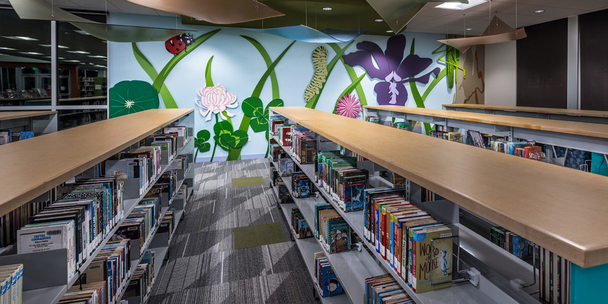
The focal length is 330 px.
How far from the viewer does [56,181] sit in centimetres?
118

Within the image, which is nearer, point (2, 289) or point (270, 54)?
point (2, 289)

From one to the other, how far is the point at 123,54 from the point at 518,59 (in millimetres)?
9274

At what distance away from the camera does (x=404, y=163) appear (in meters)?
1.33

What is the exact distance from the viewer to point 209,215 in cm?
415

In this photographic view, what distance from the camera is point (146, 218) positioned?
239 cm

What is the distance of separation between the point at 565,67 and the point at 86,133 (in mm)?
9067

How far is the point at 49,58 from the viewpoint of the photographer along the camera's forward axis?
6289mm

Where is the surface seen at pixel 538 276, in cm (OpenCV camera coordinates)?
(73, 39, 102)

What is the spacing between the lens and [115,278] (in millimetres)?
1775

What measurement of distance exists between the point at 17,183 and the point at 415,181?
4.49 feet

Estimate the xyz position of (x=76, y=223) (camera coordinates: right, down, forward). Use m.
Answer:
(-0.90, 0.29, 1.30)

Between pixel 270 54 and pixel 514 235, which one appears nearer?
pixel 514 235

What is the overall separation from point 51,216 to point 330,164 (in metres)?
1.40

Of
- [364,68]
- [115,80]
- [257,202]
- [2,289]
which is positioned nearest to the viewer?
[2,289]

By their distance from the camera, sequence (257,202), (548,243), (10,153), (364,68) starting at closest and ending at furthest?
(548,243) → (10,153) → (257,202) → (364,68)

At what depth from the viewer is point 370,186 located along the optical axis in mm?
2102

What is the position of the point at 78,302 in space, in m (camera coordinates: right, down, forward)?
(-0.99, 0.66, 1.43)

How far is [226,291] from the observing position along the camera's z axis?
8.38ft

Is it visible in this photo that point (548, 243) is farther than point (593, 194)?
No

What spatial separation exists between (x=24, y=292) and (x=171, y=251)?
2151 mm

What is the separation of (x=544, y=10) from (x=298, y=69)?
5.14m

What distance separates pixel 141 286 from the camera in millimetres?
2182
